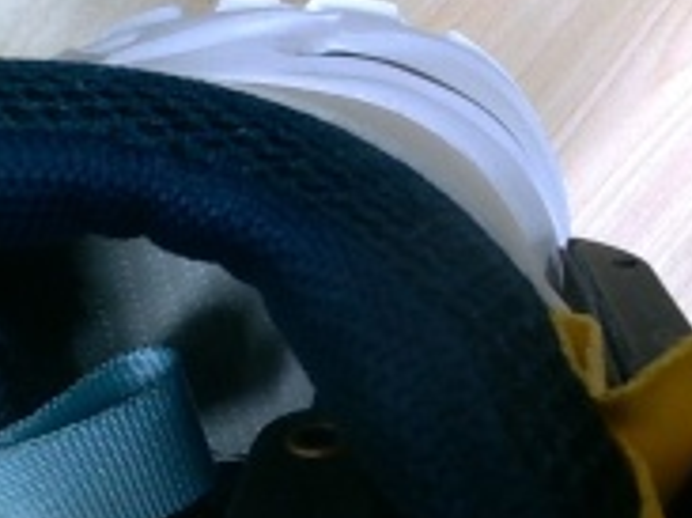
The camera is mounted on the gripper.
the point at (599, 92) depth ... 26 centimeters
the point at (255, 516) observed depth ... 7 centimeters
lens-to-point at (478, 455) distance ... 6 centimeters
